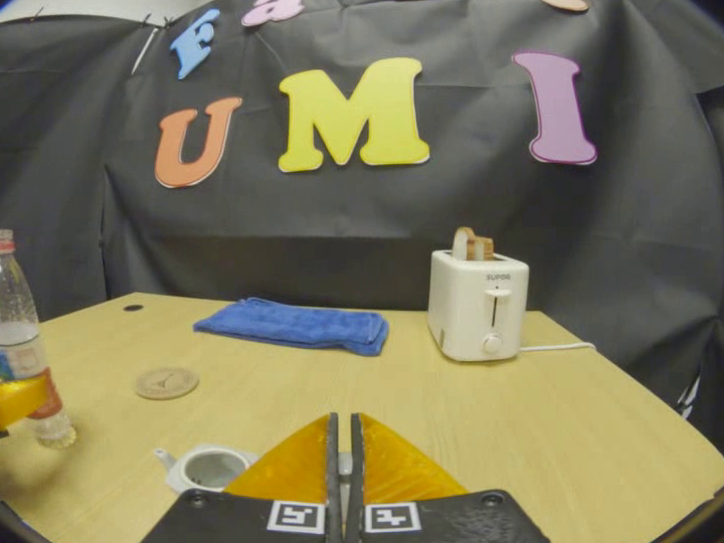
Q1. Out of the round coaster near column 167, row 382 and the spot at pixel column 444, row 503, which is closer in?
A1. Should be the spot at pixel column 444, row 503.

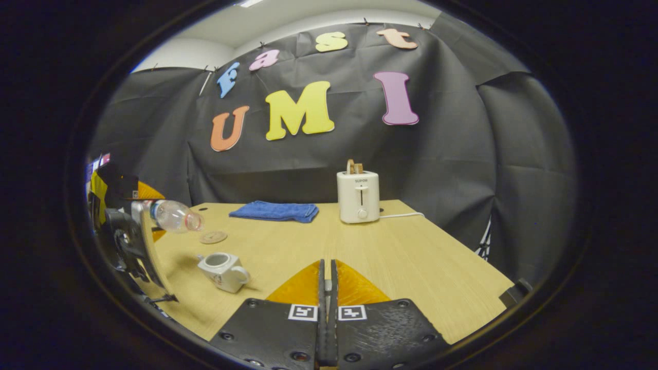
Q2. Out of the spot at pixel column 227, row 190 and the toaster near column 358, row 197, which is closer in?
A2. Should be the toaster near column 358, row 197.

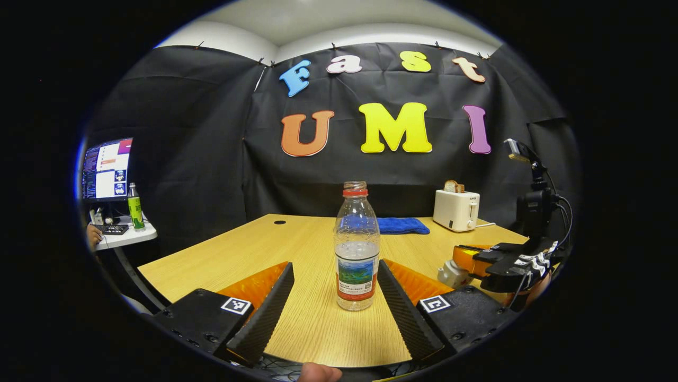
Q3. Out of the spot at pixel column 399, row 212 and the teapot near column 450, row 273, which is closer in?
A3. Should be the teapot near column 450, row 273.

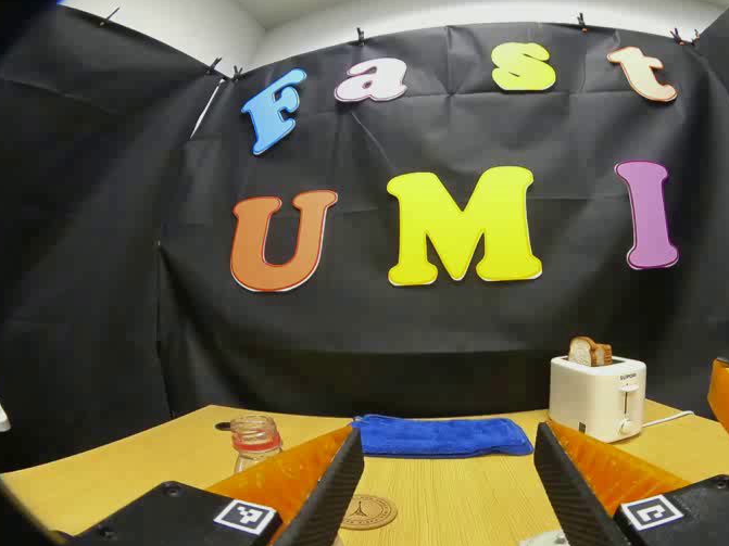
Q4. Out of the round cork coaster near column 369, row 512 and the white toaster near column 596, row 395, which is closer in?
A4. Should be the round cork coaster.

